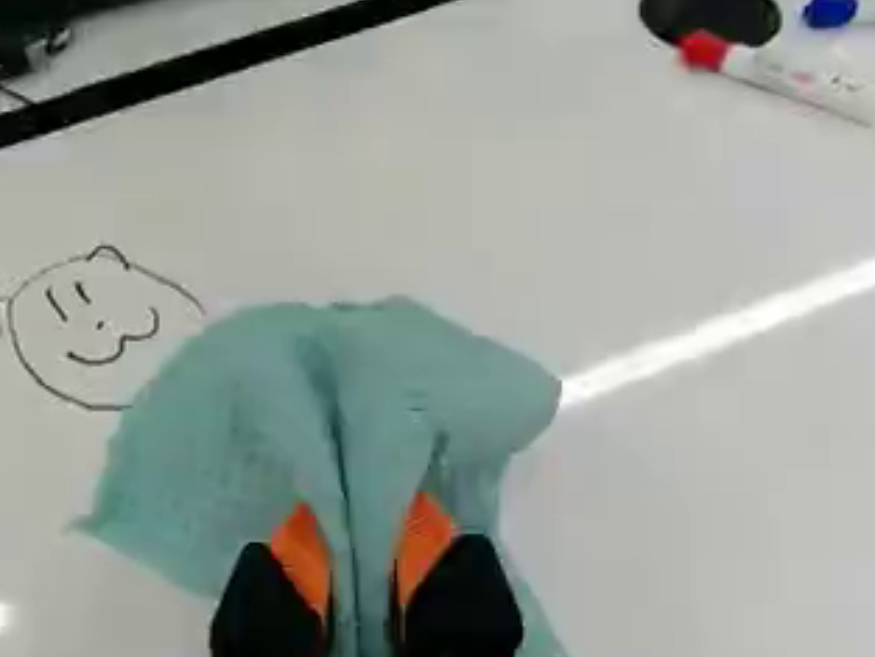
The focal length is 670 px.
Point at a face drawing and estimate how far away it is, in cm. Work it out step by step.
Position in the image: (102, 331)
Edges: (38, 385), (144, 265)
Span in the image = √((144 − 38)² + (385 − 265)²) = 160 px
True span ≈ 8.6 cm
Distance from the camera = focal length × true span ÷ span in the image = 670 × 8.6 ÷ 160 = 36.0 cm
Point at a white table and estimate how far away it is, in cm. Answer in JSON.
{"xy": [842, 546], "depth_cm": 27.3}
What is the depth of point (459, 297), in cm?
34.7
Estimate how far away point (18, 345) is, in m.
0.35
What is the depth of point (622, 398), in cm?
31.3
